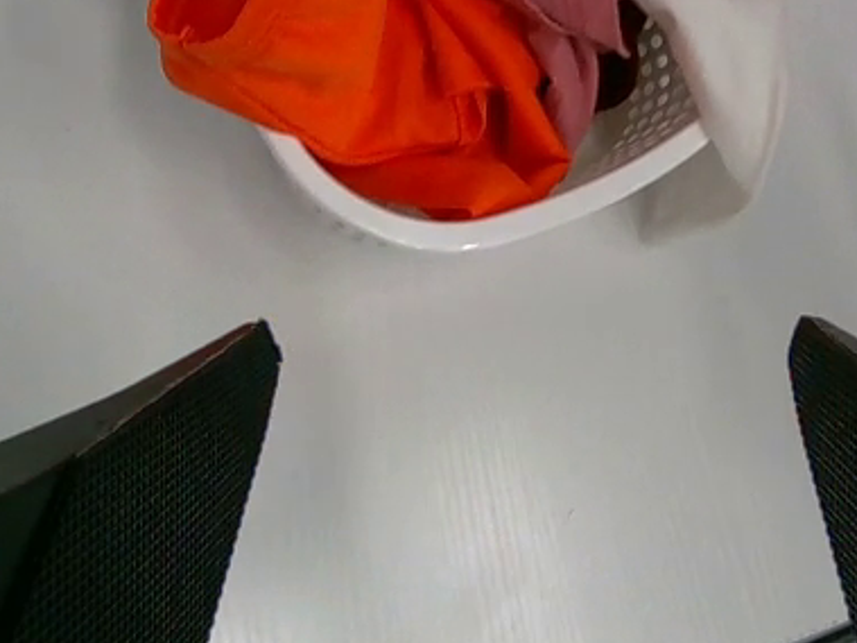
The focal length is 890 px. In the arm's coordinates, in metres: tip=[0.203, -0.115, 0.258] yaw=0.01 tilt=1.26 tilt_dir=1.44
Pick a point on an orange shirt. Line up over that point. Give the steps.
Orange shirt: pixel (322, 5)
Going straight down, the gripper lands at: (295, 459)
Gap right in the image: about -0.024 m (measured in the arm's xy plane; from this camera angle, the point appears right of the landing spot)
Gap up in the image: about 0.128 m
Image right, in the arm's axes = (cos(yaw), sin(yaw)) = (cos(0.01), sin(0.01)) = (1.000, 0.010)
Image up, in the arm's axes = (-sin(yaw), cos(yaw)) = (-0.010, 1.000)
Move = gap right * image right + gap up * image up = -0.024 * (1.000, 0.010) + 0.128 * (-0.010, 1.000) = (-0.025, 0.128) m
Target = tip + move = (0.203, -0.115) + (-0.025, 0.128) = (0.178, 0.013) m
Length of the move = sqrt((-0.025)^2 + 0.128^2) = 0.130 m
Lined up already (within 0.02 m)? 0.130 >= 0.02, so no
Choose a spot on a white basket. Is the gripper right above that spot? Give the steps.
White basket: pixel (659, 107)
Going straight down, the gripper lands at: (295, 459)
Gap right in the image: about 0.155 m
Gap up in the image: about 0.170 m
Image right, in the arm's axes = (cos(yaw), sin(yaw)) = (cos(0.01), sin(0.01)) = (1.000, 0.010)
Image up, in the arm's axes = (-sin(yaw), cos(yaw)) = (-0.010, 1.000)
Move = gap right * image right + gap up * image up = 0.155 * (1.000, 0.010) + 0.170 * (-0.010, 1.000) = (0.153, 0.172) m
Target = tip + move = (0.203, -0.115) + (0.153, 0.172) = (0.356, 0.057) m
Length of the move = sqrt(0.153^2 + 0.172^2) = 0.230 m
Lined up (within 0.02 m)? 0.230 >= 0.02, so no
